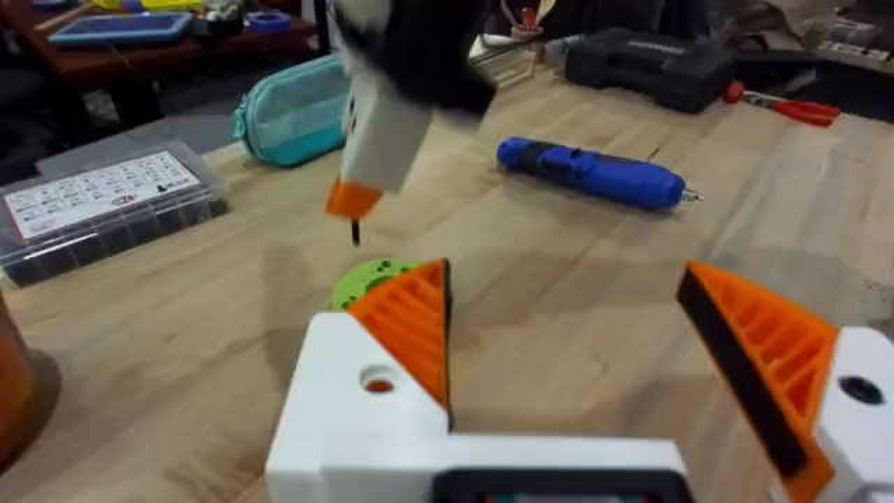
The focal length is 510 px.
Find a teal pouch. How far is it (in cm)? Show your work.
Location: (294, 112)
Opposite edges: (278, 73), (312, 158)
Span in the image = √((312 − 278)² + (158 − 73)²) = 92 px
Actual span ≈ 10.2 cm
Distance from the camera = focal length × actual span / span in the image = 510 × 10.2 / 92 = 56.5 cm
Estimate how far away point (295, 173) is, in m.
0.597
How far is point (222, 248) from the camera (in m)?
0.480
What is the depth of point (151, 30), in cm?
131.1
